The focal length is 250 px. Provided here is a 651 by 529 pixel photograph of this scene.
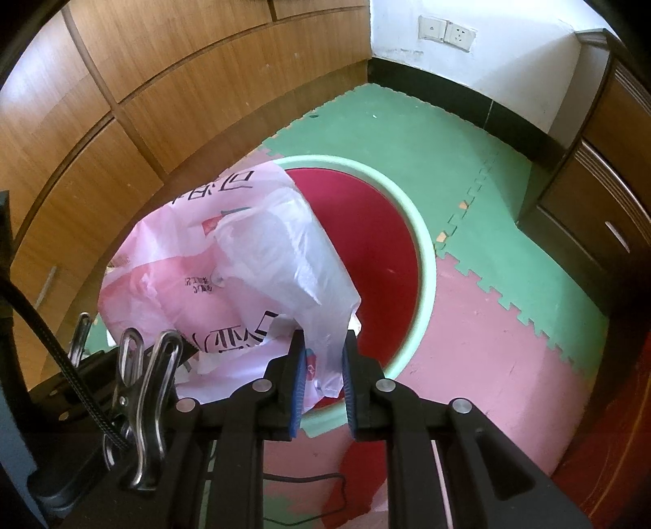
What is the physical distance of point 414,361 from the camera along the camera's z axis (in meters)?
0.380

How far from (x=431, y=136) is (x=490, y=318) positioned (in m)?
0.520

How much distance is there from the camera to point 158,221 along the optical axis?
0.098 metres

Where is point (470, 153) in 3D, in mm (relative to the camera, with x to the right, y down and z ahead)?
(410, -338, 561)

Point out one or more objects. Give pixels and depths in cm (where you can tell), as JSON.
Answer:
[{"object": "bin", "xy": [423, 243], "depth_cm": 17.6}, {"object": "dark cabinet", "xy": [601, 195]}]

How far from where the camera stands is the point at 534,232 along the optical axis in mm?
416

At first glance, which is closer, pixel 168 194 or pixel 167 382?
pixel 167 382

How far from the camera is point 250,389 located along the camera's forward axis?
7.6cm

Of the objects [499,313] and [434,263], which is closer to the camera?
[434,263]

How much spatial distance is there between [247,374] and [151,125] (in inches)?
20.09

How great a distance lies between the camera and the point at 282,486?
309 millimetres

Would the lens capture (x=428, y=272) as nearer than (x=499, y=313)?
Yes

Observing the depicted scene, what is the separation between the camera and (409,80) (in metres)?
0.655

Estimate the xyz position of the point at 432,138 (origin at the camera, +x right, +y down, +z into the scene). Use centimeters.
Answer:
(30.4, -38.3, 59.2)

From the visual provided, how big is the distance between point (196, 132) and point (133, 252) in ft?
1.620

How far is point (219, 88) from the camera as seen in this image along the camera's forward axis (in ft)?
1.317

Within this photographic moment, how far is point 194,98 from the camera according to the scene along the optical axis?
37.4 centimetres

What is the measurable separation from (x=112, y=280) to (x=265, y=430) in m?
0.106
